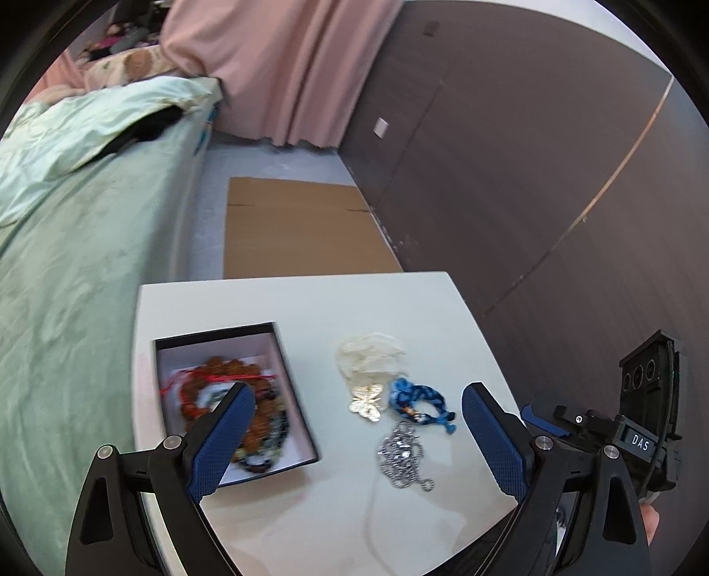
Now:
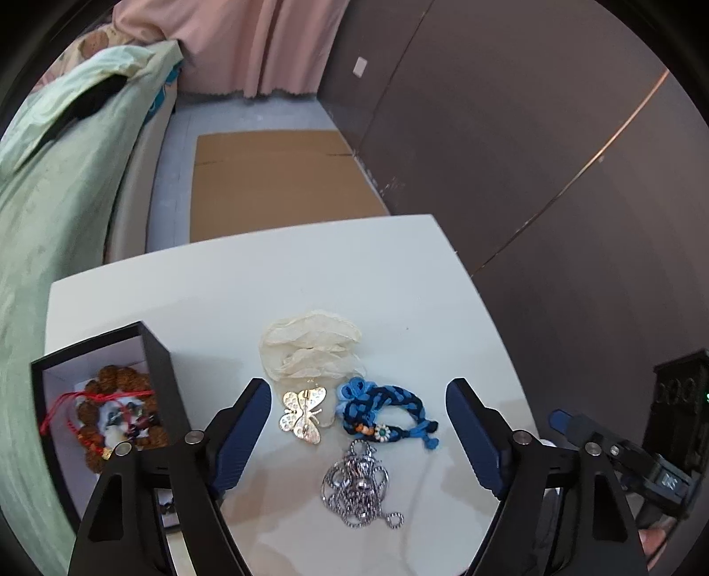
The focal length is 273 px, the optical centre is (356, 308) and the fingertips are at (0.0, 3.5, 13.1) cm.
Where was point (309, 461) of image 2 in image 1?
[370, 435]
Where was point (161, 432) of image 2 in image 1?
[272, 403]
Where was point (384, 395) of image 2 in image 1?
[420, 391]
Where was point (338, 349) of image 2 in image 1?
[391, 358]
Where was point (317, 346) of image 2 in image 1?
[377, 355]
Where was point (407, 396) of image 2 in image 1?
[434, 394]
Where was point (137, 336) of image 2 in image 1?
[267, 333]
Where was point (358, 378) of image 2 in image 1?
[403, 378]
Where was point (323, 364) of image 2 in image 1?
[383, 365]
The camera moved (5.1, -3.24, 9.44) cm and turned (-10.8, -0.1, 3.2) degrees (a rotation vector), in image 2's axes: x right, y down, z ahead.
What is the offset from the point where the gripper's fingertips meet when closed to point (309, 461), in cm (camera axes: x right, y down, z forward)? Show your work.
Match in image 1: (370, 435)
Lens distortion: too large to triangulate
Estimated depth ≈ 16.4 cm
Right of the camera ≈ -3.2 cm
Down from the camera ≈ 10.5 cm
Offset = (right, down, depth) - fingertips = (-3.2, 10.5, 16.4) - (0.0, 3.5, 13.1) = (-3.2, 7.0, 3.3) cm
Would the fingertips close on that exact spot? no
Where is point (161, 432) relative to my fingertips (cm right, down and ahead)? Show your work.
Match in image 1: (272, 403)
Lens distortion: too large to triangulate
Estimated depth ≈ 11.9 cm
Right of the camera ≈ -11.6 cm
Down from the camera ≈ 7.4 cm
Offset = (right, down, depth) - fingertips = (-11.6, 7.4, 11.9) - (0.0, 3.5, 13.1) = (-11.6, 3.9, -1.2) cm
Would the fingertips close on that exact spot? no
